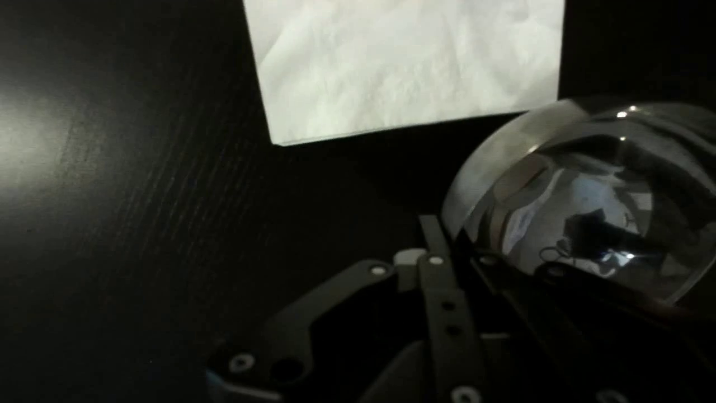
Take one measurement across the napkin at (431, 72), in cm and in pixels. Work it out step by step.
Real size ≈ 17.0 cm
Edges: (257, 72), (558, 72)
Size in the image = 558 − 257 = 301 px
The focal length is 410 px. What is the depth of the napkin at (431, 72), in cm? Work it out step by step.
Depth = focal length × real size ÷ size in the image = 410 × 17.0 ÷ 301 = 23.2 cm
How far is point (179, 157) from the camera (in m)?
0.223
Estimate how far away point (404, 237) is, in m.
0.263
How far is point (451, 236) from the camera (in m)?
0.152
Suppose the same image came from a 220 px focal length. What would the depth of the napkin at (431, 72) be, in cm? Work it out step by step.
Depth = focal length × real size ÷ size in the image = 220 × 17.0 ÷ 301 = 12.4 cm
